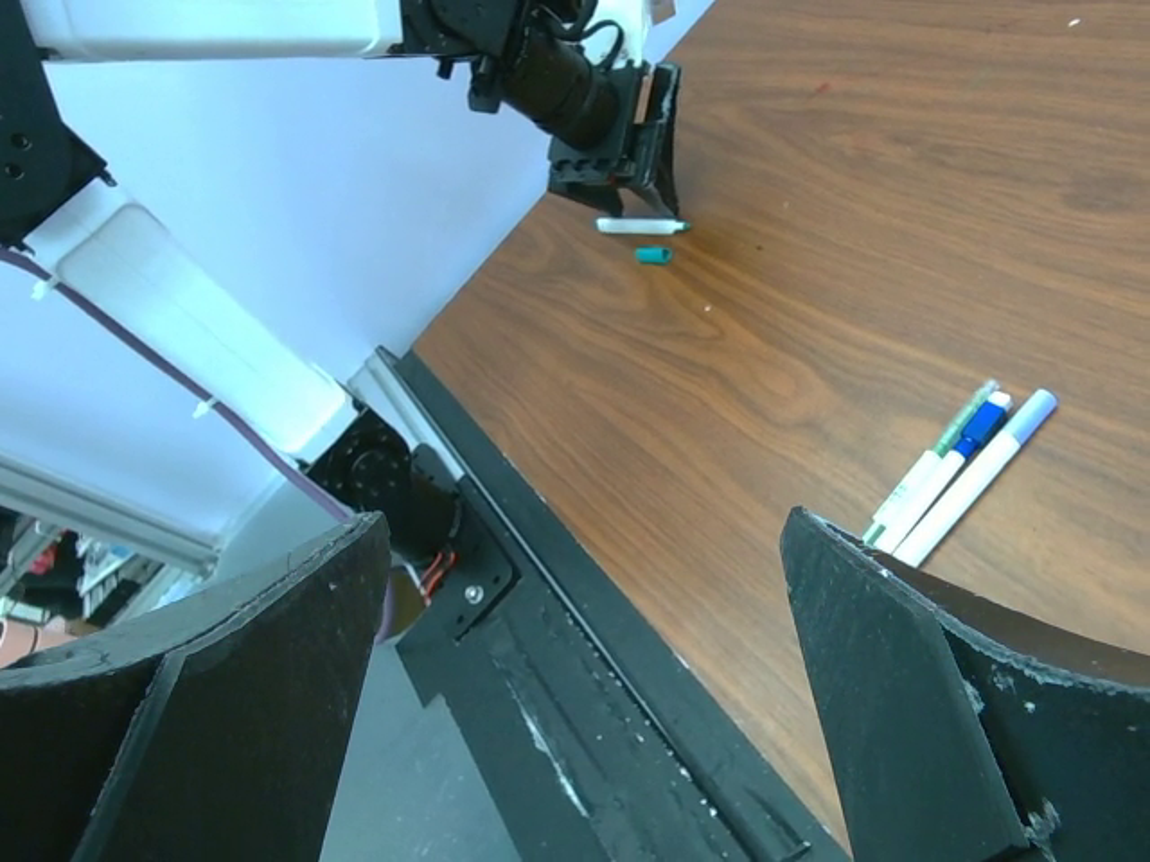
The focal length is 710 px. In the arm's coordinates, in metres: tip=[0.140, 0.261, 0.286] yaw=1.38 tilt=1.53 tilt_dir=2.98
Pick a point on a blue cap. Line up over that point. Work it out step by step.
Blue cap: at (1039, 404)
Going straight down, the gripper lands at: (907, 766)
Gap right in the image ~ 0.111 m
Gap up in the image ~ 0.157 m
Image right, in the arm's axes = (cos(yaw), sin(yaw)) = (cos(1.38), sin(1.38)) = (0.190, 0.982)
Image up, in the arm's axes = (-sin(yaw), cos(yaw)) = (-0.982, 0.190)
Move = gap right * image right + gap up * image up = 0.111 * (0.190, 0.982) + 0.157 * (-0.982, 0.190) = (-0.133, 0.139) m
Target = tip + move = (0.140, 0.261) + (-0.133, 0.139) = (0.007, 0.400) m
Distance to move = sqrt((-0.133)**2 + 0.139**2) = 0.192 m
Lined up already (within 0.02 m)? 0.192 >= 0.02, so no
